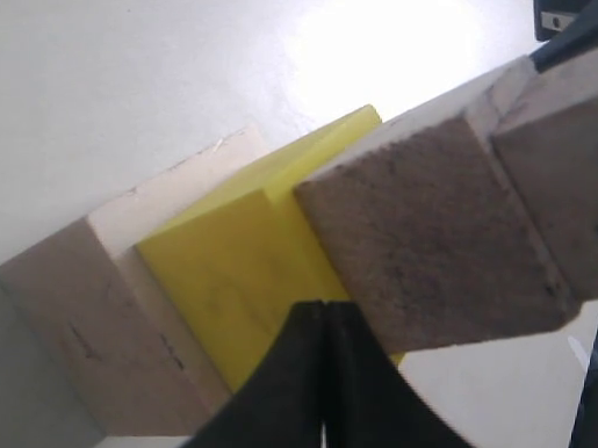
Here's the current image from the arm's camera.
Input: From the camera's viewpoint, is pixel x=293, y=63 closer in than pixel x=192, y=375? Yes or no?
Output: No
Input: From the camera's viewpoint, is pixel x=365, y=447 closer in than pixel x=337, y=358? Yes or no?
Output: Yes
Input: From the camera's viewpoint, is pixel x=216, y=218 closer in than pixel x=498, y=179? Yes or no?
Output: No
Input: Guess how far pixel x=305, y=381 is from the lens. [centimeters]
Output: Approximately 8.7 cm
Input: What is the Euclidean distance between pixel x=337, y=358 and pixel x=365, y=447 (centimeters)?
Output: Approximately 2.5 cm
Input: Let me check the distance from pixel x=192, y=375 to pixel x=216, y=218. [centimeters]
Output: Approximately 5.9 cm
